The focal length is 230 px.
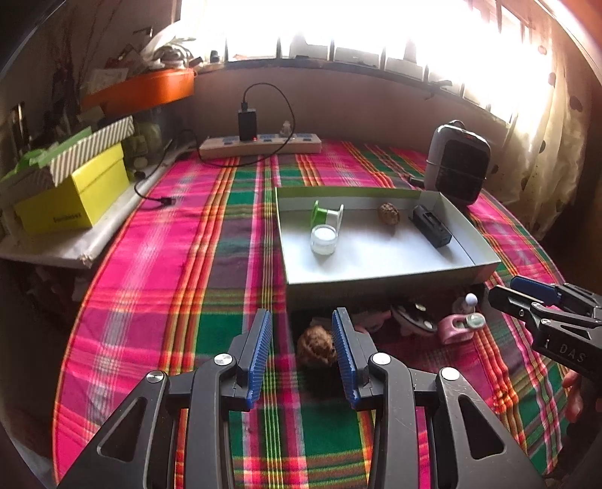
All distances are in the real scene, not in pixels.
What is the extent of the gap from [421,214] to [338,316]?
0.228 meters

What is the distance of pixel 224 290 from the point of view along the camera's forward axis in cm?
19.7

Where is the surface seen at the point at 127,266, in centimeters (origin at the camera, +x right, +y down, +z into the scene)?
(-19.3, 1.2, 20.6)

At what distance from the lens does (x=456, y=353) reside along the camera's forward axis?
0.511 ft

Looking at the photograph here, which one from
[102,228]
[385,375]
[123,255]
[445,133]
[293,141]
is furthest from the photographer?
[293,141]

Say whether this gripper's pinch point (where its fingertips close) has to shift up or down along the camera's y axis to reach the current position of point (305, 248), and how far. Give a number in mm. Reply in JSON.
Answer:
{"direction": "up", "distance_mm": 43}

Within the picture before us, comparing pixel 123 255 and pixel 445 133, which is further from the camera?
pixel 445 133

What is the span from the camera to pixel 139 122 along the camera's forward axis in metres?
0.359

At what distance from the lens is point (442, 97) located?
1.551ft

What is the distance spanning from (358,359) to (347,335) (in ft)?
0.053

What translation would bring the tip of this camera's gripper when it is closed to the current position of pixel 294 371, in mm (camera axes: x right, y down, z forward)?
(-4, 47, 19)

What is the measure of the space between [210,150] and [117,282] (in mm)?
334

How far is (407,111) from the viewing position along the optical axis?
0.514 m

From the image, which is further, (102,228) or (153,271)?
(102,228)

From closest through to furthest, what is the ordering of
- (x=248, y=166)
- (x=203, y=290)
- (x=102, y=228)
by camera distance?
(x=203, y=290), (x=102, y=228), (x=248, y=166)

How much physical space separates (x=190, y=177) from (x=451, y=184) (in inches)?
17.82

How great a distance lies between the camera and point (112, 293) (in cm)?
17.9

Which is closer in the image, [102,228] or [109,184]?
[102,228]

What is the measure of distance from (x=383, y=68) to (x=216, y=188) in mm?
551

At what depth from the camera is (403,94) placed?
482 millimetres

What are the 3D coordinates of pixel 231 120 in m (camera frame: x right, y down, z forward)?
(-0.184, -0.360, 0.523)

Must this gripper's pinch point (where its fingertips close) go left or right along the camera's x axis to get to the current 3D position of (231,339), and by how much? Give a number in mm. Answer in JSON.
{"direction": "left", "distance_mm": 53}

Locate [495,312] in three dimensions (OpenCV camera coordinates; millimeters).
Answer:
(216, 63, 184)

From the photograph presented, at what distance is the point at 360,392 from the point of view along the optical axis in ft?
0.219

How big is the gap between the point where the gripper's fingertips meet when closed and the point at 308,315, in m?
0.055

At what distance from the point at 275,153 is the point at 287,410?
0.444 meters

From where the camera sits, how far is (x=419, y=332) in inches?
6.00
